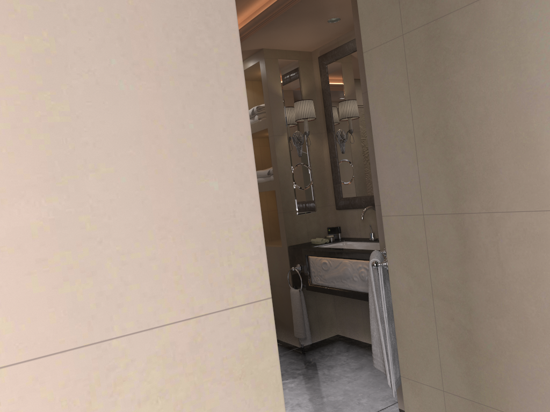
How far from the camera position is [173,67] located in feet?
1.90

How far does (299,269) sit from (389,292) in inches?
60.8

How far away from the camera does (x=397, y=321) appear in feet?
6.06

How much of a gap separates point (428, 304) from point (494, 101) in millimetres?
734

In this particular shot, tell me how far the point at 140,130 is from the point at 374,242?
320 cm

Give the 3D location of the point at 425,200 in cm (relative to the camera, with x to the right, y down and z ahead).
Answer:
(52, -2, 166)

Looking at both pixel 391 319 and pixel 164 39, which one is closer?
pixel 164 39

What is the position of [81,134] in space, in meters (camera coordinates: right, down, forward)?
(-0.21, -0.08, 0.52)

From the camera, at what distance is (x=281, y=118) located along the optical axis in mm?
3972

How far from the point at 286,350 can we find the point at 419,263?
8.11 ft

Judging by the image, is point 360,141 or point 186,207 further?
point 360,141

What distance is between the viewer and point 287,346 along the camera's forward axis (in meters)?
4.04

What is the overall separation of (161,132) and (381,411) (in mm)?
2578

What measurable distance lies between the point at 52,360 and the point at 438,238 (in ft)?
4.56

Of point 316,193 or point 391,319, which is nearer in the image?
point 391,319

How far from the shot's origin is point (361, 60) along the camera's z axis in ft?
8.66

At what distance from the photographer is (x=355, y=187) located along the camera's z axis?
387cm

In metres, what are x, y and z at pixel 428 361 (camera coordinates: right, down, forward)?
(0.56, 0.57, 1.74)

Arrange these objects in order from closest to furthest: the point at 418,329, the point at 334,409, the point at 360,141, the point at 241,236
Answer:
the point at 241,236
the point at 418,329
the point at 334,409
the point at 360,141

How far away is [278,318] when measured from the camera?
421 centimetres

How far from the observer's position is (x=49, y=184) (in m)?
0.50

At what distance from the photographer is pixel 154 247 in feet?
1.83

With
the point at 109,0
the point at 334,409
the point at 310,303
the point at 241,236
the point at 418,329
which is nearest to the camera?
the point at 109,0
